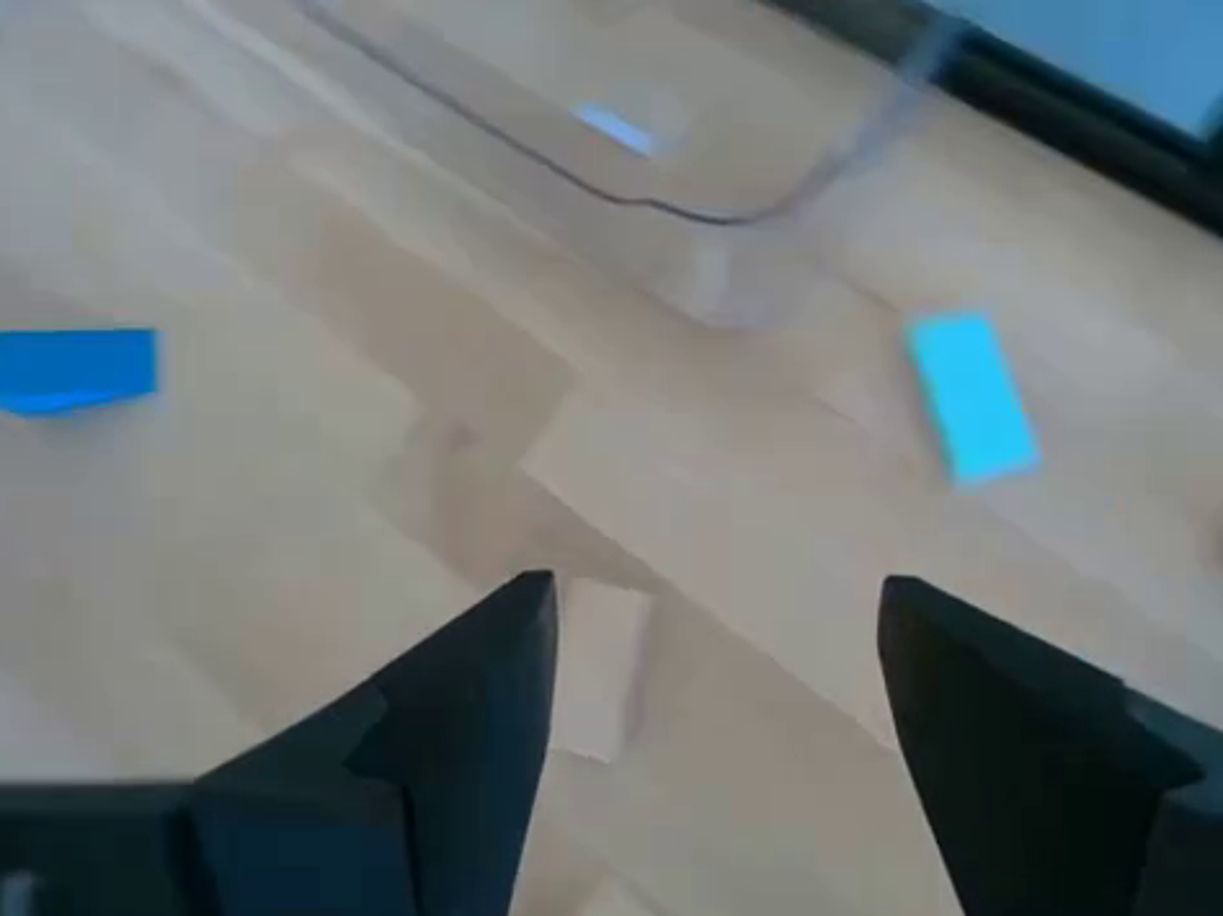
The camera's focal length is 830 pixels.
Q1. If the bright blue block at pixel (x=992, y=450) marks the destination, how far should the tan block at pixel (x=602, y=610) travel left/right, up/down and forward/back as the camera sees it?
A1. right by 15.1 centimeters / up by 6.2 centimeters / back by 0.4 centimeters

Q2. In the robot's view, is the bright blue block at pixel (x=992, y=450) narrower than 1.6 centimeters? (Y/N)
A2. N

